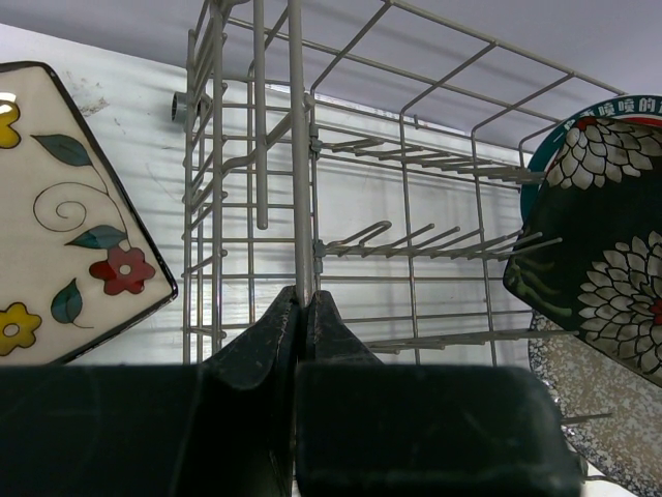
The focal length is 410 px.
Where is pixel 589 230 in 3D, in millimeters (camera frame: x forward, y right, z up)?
(384, 254, 21)

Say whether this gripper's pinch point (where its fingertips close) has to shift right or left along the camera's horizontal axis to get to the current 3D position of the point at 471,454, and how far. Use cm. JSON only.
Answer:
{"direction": "right", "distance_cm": 1.6}

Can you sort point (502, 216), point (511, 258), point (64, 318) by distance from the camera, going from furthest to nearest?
point (502, 216) → point (511, 258) → point (64, 318)

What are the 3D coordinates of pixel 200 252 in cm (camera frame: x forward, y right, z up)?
(33.0, -10.0, 0.0)

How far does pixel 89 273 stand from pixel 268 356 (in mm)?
272

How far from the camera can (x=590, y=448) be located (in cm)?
42.7

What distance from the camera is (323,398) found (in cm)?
3.5

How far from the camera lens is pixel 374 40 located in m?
0.373

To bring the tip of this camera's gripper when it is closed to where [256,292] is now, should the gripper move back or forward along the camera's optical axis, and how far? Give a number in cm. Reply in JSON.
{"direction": "forward", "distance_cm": 21.4}

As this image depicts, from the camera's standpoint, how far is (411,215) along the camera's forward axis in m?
0.465

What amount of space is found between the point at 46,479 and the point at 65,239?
32.0cm

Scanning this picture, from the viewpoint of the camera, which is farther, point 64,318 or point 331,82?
point 331,82

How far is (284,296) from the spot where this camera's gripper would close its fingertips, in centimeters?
2.0

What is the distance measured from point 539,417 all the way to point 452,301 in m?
0.461

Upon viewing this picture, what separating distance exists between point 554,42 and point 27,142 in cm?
46.5

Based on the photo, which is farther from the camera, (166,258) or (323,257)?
(323,257)

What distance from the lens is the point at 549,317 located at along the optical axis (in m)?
0.412

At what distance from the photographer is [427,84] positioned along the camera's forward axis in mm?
443

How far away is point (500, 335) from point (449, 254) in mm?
113

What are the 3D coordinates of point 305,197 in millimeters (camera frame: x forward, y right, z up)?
(141, -6, 19)

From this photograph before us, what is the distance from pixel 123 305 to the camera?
30.7 centimetres

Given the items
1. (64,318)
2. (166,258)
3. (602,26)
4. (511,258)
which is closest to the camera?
(64,318)

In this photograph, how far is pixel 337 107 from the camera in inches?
17.11

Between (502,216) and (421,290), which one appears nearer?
(421,290)

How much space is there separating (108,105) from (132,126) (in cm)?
2.5

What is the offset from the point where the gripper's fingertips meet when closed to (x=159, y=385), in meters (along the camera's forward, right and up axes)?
(-0.116, -0.008, 0.006)

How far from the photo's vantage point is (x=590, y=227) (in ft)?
1.257
